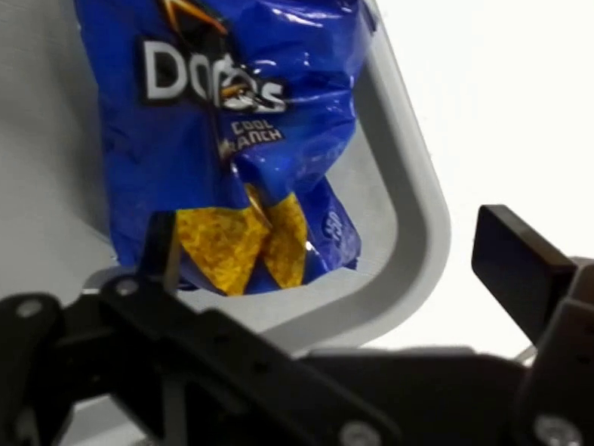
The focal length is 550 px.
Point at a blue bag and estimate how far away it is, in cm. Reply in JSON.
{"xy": [226, 36], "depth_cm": 17.4}
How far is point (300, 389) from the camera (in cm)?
7.7
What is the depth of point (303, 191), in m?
0.201
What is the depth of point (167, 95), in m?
0.190
